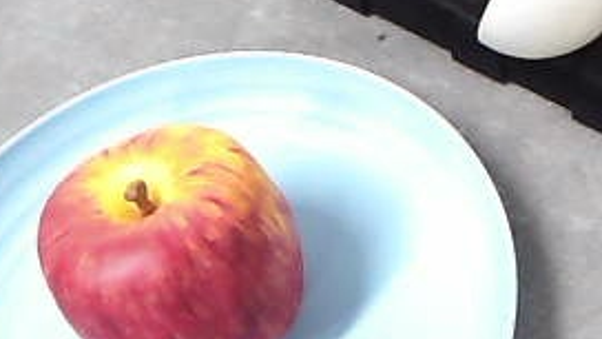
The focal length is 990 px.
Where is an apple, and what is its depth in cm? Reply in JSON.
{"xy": [171, 253], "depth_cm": 26.2}
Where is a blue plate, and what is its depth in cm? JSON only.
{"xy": [395, 280], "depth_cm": 32.4}
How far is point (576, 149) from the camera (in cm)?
34.7
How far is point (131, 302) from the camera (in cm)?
26.3
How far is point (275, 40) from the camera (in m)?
0.393
